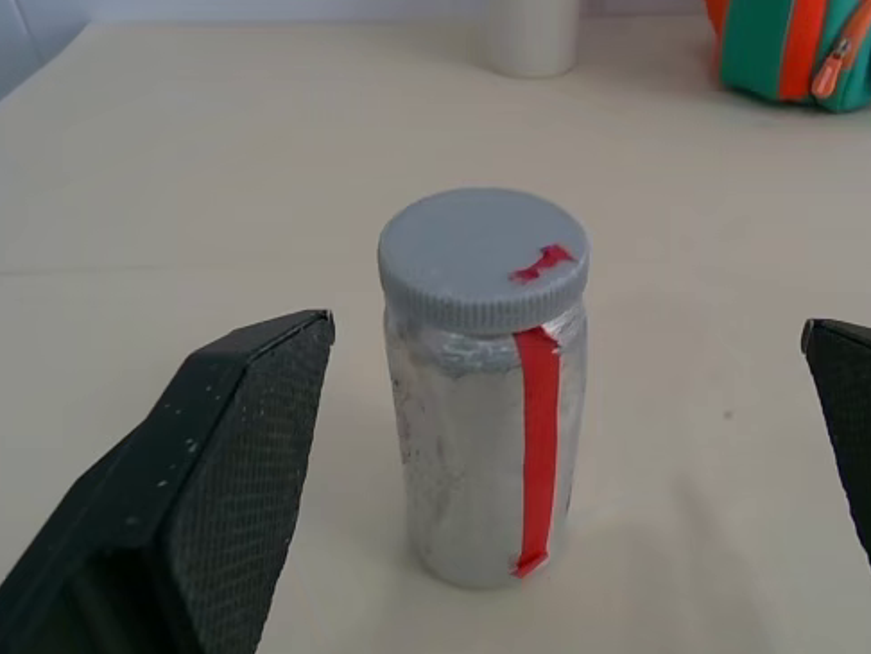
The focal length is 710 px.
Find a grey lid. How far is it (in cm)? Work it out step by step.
Position in the image: (456, 251)
Edges: (379, 261), (588, 261)
Apparent span = 588 - 379 = 209 px
True span: about 4.3 cm
Distance from the camera = focal length * true span / apparent span = 710 * 4.3 / 209 = 14.6 cm
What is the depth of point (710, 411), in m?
0.251
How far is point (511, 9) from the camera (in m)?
0.489
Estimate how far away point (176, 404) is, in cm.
6.8
